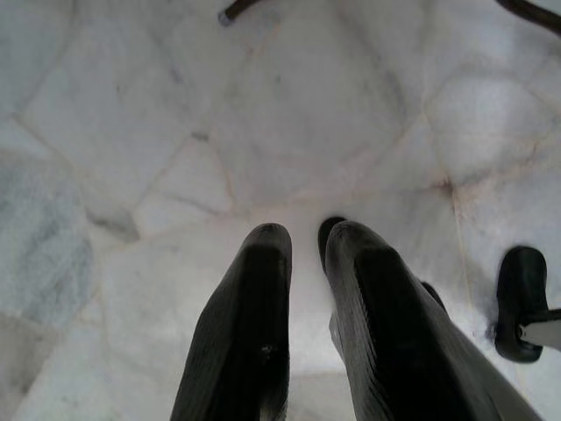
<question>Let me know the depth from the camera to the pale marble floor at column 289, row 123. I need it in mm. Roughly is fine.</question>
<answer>685 millimetres</answer>
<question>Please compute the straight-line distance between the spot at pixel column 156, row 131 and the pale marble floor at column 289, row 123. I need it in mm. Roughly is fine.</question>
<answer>271 millimetres</answer>
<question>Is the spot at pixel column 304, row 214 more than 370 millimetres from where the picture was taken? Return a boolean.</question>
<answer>True</answer>
